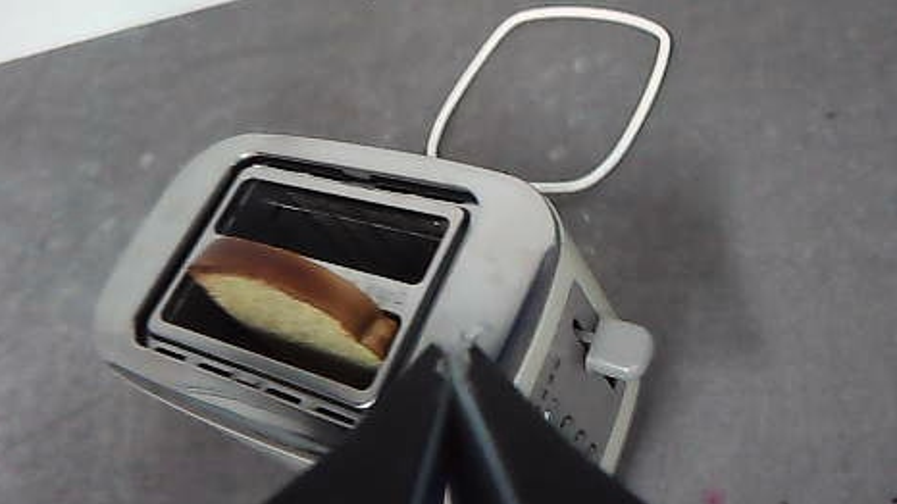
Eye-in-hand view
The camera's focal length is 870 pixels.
the brown crust at (287, 272) L/R of the fingertips ... left
sideways alignment to the toaster at (459, 249) ... left: 0.3 cm
fingers to the toaster at (459, 249) forward along the approach axis ... 24.9 cm
